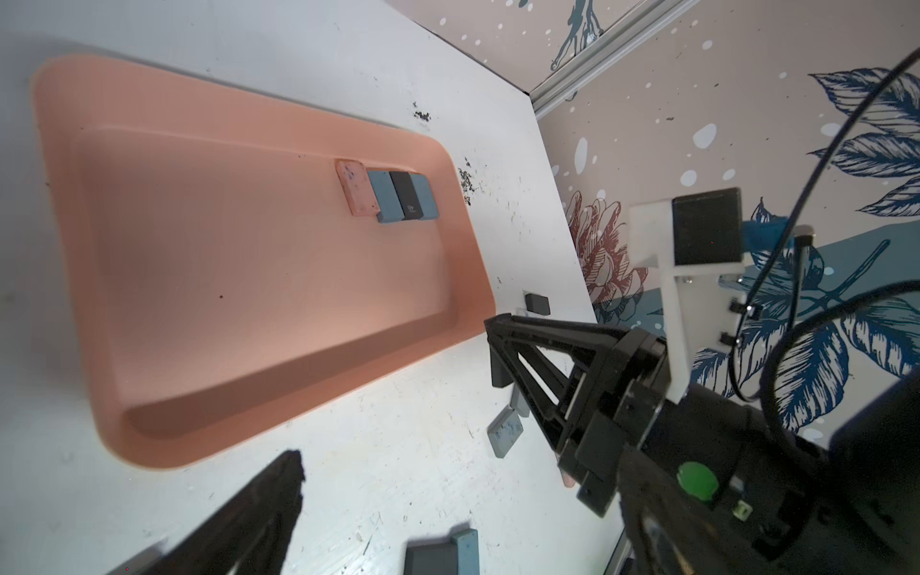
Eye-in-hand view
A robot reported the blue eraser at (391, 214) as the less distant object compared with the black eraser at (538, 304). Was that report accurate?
Yes.
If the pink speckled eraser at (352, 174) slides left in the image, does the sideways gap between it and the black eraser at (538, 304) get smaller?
No.
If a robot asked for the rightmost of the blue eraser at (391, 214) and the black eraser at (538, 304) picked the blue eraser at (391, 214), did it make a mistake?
Yes.
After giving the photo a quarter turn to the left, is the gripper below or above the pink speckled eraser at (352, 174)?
Above.
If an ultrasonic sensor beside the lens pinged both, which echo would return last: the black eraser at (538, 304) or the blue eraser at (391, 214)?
The black eraser.
